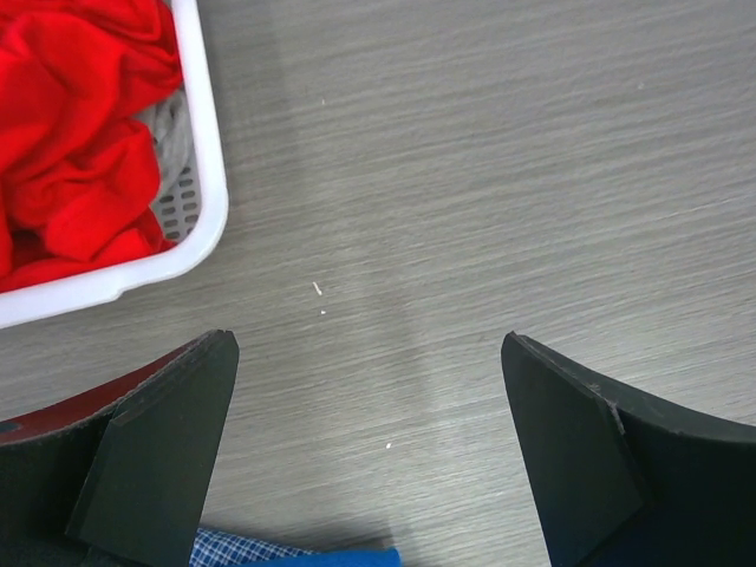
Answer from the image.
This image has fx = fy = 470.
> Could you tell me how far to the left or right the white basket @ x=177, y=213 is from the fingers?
I'd say 0.141m to the left.
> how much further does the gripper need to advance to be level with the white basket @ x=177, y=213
0.174m.
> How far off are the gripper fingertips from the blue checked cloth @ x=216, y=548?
0.219m in a straight line.
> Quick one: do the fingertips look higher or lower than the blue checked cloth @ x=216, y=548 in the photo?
The fingertips are higher in the photo.
